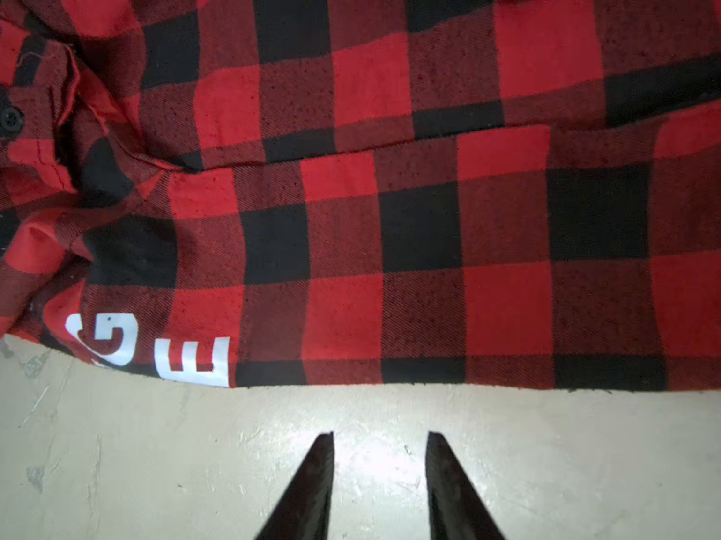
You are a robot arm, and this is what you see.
1. Turned upside down, would this picture show the dark button at (12, 118) on the gripper's left?
No
2. From the camera's point of view, which way should the gripper move to get away from the dark button at (12, 118), left or right?
Right
